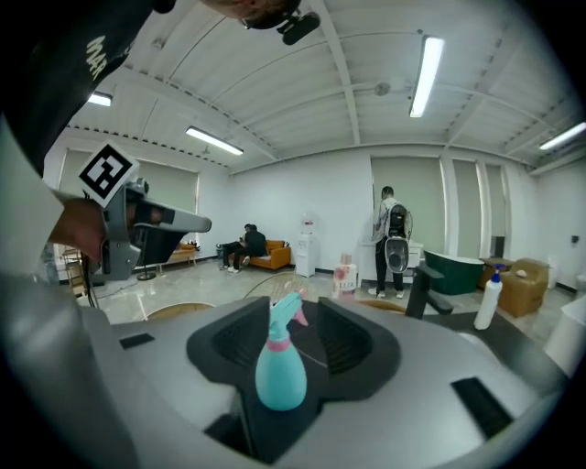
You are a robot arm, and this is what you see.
[INFO] depth order pixel (218, 256) vs pixel (320, 253) - farther: pixel (218, 256)
[INFO] pixel (380, 167) depth (from camera): 2.3 meters
[INFO] camera range to pixel (208, 193): 3.4 meters
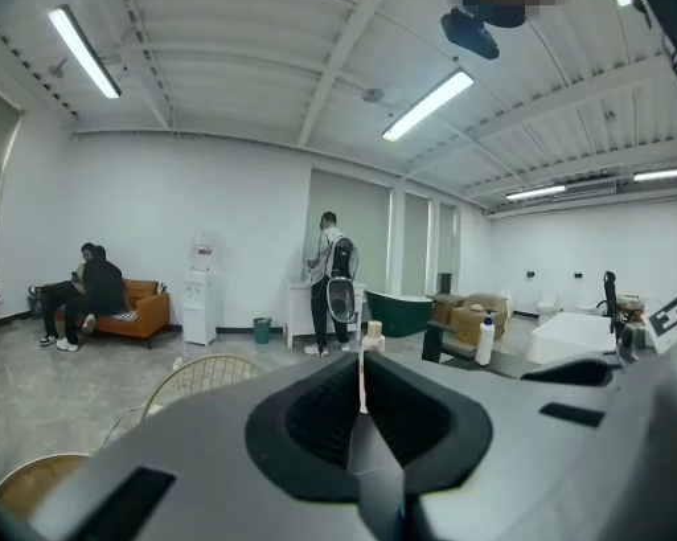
[INFO] depth order pixel (480, 188) vs pixel (459, 205) - farther: pixel (459, 205)
[INFO] pixel (430, 241) depth (from camera): 3.5 meters
[INFO] camera range to pixel (450, 184): 3.3 meters
